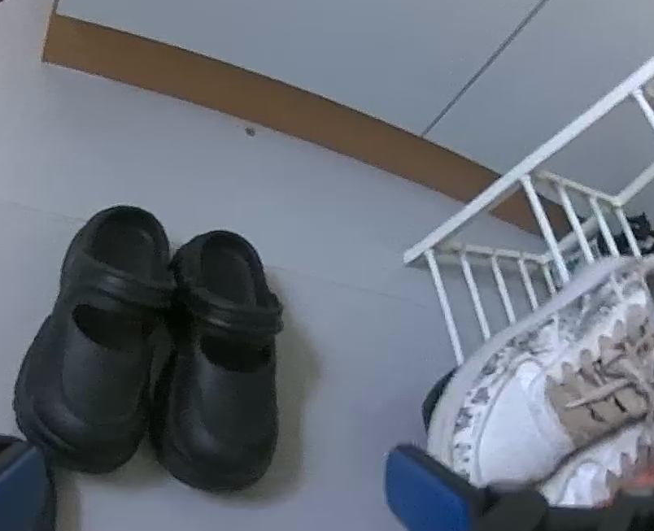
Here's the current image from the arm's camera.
> How far is the surface at (26, 97) from the surface at (432, 148)? A rough figure will do. Write numbers in words.
fifty-three centimetres
> which one is more distant the surface at (432, 148) or the surface at (460, 53)
the surface at (432, 148)
> ok so the surface at (44, 380) and the surface at (26, 97), which one is further away from the camera in this shot
the surface at (26, 97)
> Q: distance between the surface at (460, 53) and the surface at (364, 128)? A rough figure will do. Write numbers in words.
eighteen centimetres
> Looking at this photo, what's the depth of the surface at (23, 173)? A rough figure will do. Write numbers in words.
fifty-seven centimetres
> How much farther off is the surface at (364, 128) than the surface at (533, 45)? A rough figure will do. Write numbers in words.
thirteen centimetres
> Q: distance between the surface at (23, 173) and the surface at (533, 45)? A rough figure will do. Write numbers in words.
sixty centimetres
